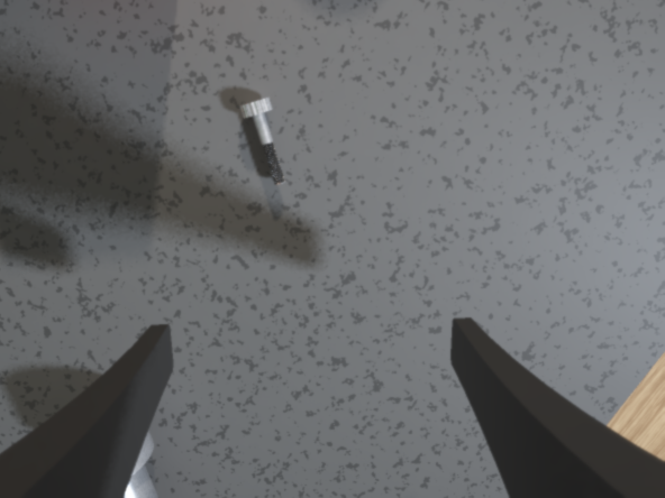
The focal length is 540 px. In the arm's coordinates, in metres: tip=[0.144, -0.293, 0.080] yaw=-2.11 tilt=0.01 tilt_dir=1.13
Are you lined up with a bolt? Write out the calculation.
Bolt: at (264, 135)
Spot straight below the gripper: (311, 290)
Gap right in the picture ≈ -0.014 m
Gap up in the picture ≈ 0.056 m
Picture right, in the arm's axes = (cos(yaw), sin(yaw)) = (cos(-2.11), sin(-2.11)) = (-0.513, -0.858)
Picture up, in the arm's axes = (-sin(yaw), cos(yaw)) = (0.858, -0.513)
Move = gap right × picture right + gap up × picture up = -0.014 × (-0.513, -0.858) + 0.056 × (0.858, -0.513) = (0.055, -0.017) m
Target = tip + move = (0.144, -0.293) + (0.055, -0.017) = (0.199, -0.310) m
Distance to move = √(0.055² + (-0.017)²) = 0.058 m
Lined up (within 0.02 m)? 0.058 ≥ 0.02, so no
